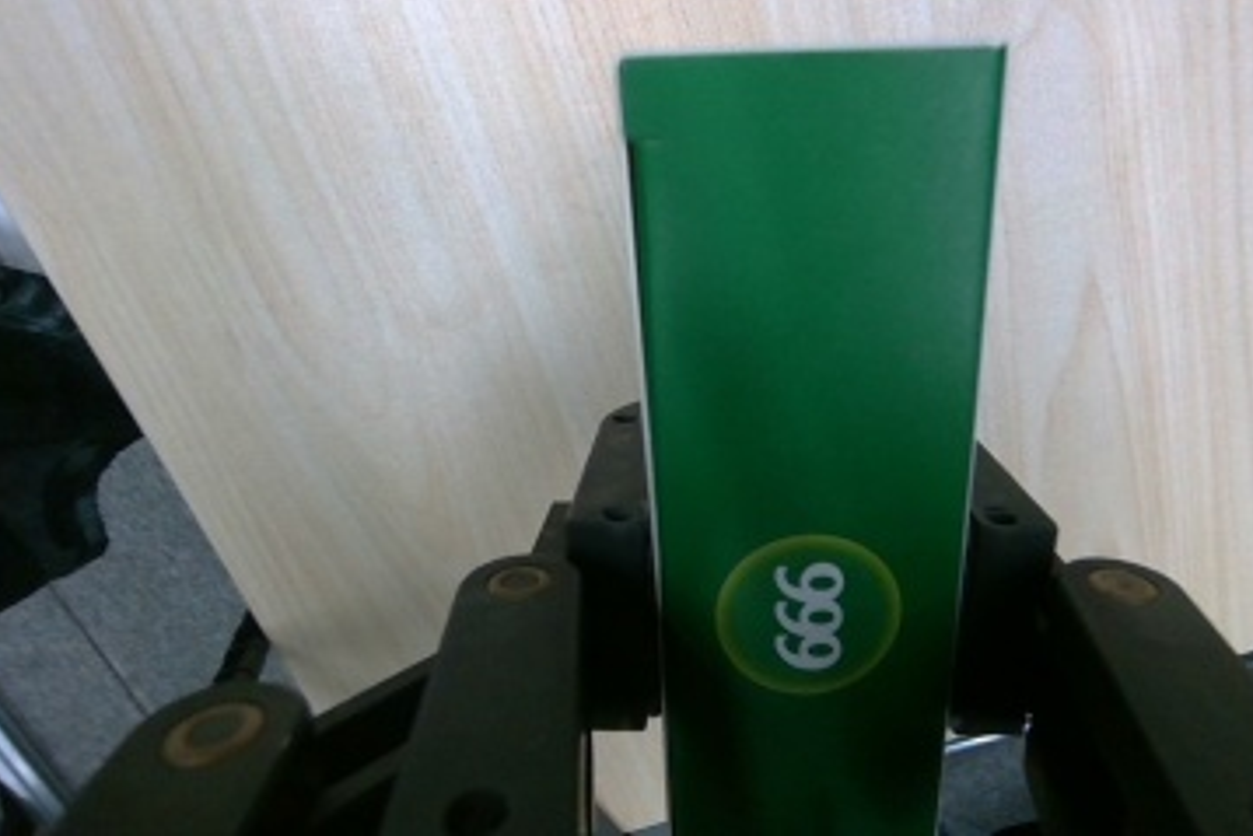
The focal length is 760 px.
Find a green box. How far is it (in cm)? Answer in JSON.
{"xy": [810, 155], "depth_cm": 5.9}
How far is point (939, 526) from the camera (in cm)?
7.1
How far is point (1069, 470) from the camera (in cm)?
22.6
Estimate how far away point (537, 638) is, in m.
0.067
